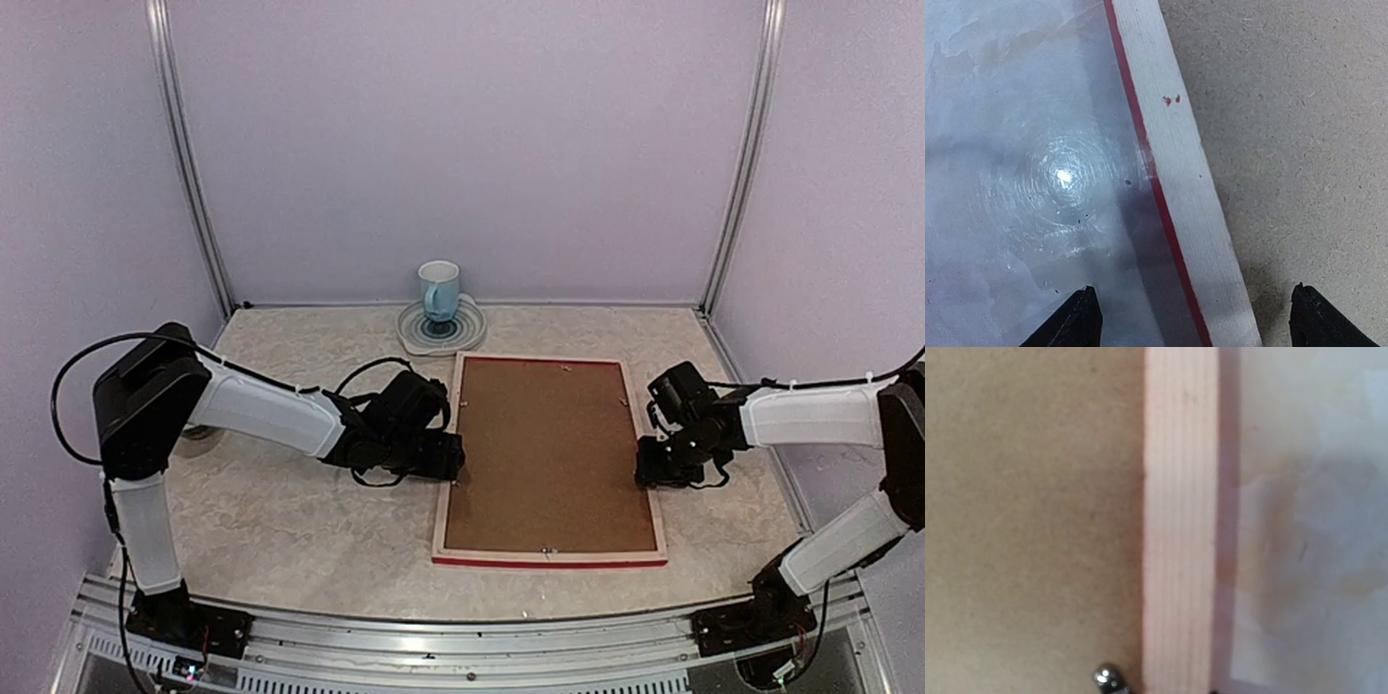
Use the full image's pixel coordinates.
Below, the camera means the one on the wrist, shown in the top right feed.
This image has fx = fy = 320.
lateral offset of the rail at (1171, 136) from the gripper fingers? Give it in mm. About 6 millimetres to the left, I think.
The backing board at (1327, 109) sideways from the fingers: how far? Give it in mm. 54 millimetres to the right or so.
What forward advance puts the fingertips level with the rail at (1171, 136)? Give it in mm. Close to 22 millimetres.
The backing board at (1327, 109): how far above or below the gripper axis, as the wrist camera sees it? Give it in mm. 47 millimetres up in the tool frame.
How far is the rail at (1171, 136) from the tool's pointing line, up or down, in the wrist camera image? Give it in mm. Jog 49 millimetres up.
The backing board at (1327, 109): how far in front of the fingers, along the direction the hand points? Give it in mm. About 53 millimetres along the axis.
